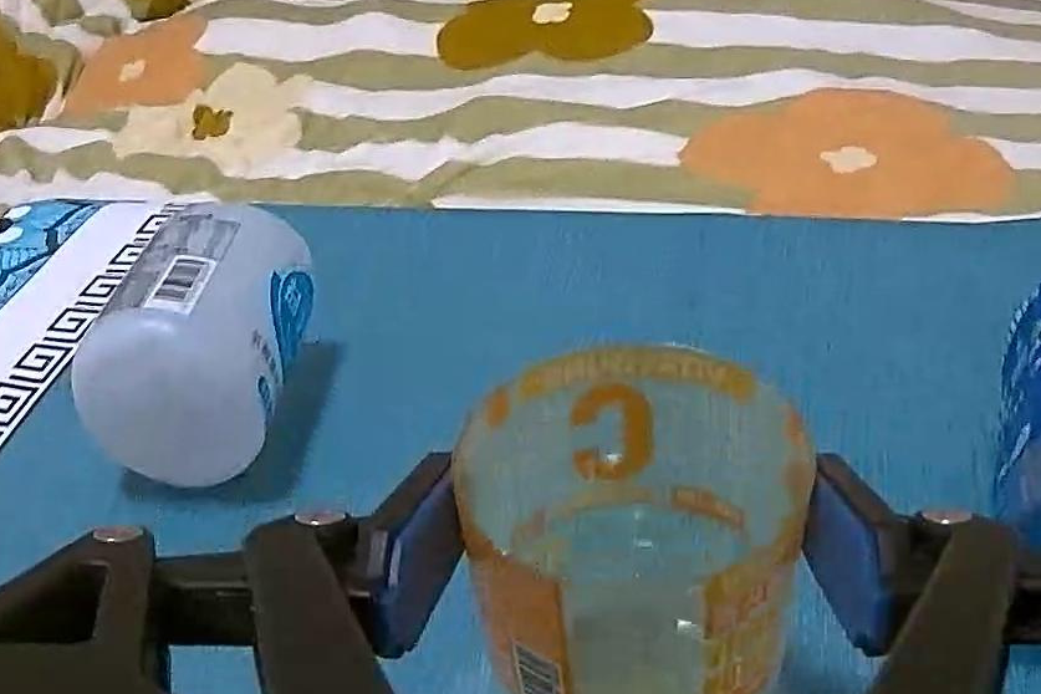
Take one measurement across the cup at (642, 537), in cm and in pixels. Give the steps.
True size: about 4.6 cm
Edge pixels: (463, 537), (801, 537)
Size in the image = 801 - 463 = 338 px
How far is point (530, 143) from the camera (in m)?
0.856
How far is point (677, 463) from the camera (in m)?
0.151
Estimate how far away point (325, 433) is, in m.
0.272
